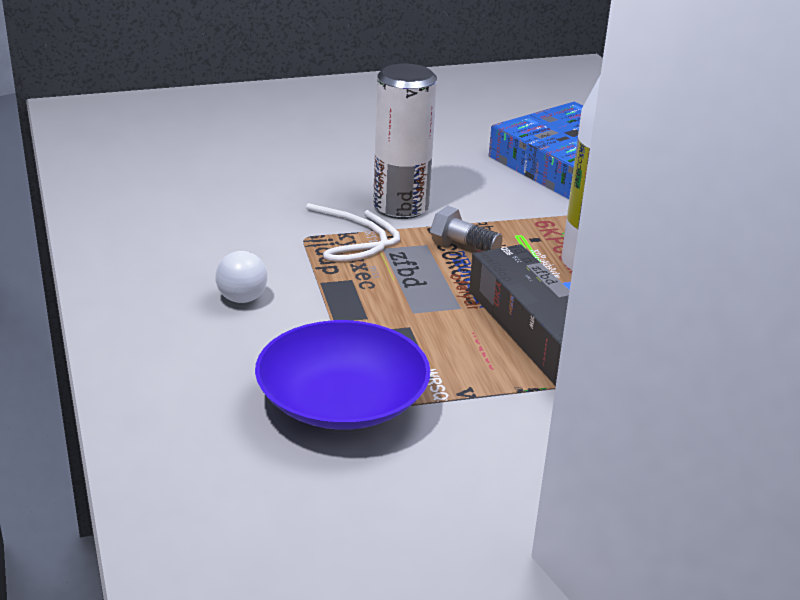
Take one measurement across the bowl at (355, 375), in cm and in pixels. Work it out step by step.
Real span ≈ 12.2 cm
Edges: (255, 375), (429, 375)
Apparent span = 429 - 255 = 174 px
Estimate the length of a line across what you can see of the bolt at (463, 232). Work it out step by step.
Real span ≈ 6.4 cm
Edges: (433, 222), (501, 244)
Apparent span = sqrt((501 - 433)^2 + (244 - 222)^2) = 71 px
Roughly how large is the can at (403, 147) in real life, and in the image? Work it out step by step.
Real span ≈ 13.9 cm
Edges: (401, 218), (407, 64)
Apparent span = sqrt((407 - 401)^2 + (218 - 64)^2) = 154 px
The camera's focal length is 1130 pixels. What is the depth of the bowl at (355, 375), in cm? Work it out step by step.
Depth = focal length * real span / apparent span = 1130 * 12.2 / 174 = 79.2 cm
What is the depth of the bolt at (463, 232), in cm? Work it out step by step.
Depth = focal length * real span / apparent span = 1130 * 6.4 / 71 = 101.9 cm
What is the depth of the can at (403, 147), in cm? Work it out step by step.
Depth = focal length * real span / apparent span = 1130 * 13.9 / 154 = 102.0 cm
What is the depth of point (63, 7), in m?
1.213
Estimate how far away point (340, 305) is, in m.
0.914
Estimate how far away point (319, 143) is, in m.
1.184
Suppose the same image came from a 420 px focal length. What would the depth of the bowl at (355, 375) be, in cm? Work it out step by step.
Depth = focal length * real span / apparent span = 420 * 12.2 / 174 = 29.4 cm
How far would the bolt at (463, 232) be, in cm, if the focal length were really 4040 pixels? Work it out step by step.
Depth = focal length * real span / apparent span = 4040 * 6.4 / 71 = 364.2 cm
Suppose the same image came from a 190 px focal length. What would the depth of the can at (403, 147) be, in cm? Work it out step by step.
Depth = focal length * real span / apparent span = 190 * 13.9 / 154 = 17.1 cm
